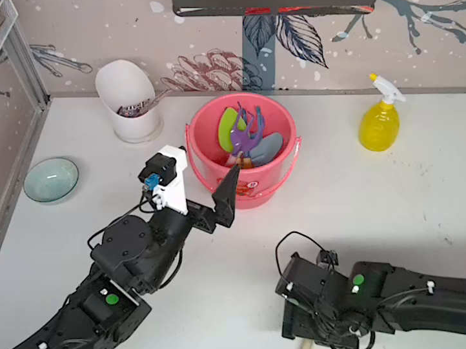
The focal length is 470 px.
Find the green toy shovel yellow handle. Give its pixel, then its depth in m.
(224, 127), 0.998 m
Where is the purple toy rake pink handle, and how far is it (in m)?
(249, 127), 0.979 m
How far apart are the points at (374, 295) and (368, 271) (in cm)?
3.8
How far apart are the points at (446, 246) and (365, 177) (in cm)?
22.8
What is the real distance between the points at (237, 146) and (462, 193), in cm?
50.9
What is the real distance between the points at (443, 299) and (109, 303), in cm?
39.6
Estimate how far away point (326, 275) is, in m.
0.651
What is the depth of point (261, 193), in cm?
93.1
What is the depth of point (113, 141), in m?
1.127
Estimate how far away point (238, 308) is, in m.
0.887
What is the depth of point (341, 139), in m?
1.136
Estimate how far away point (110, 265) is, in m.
0.529
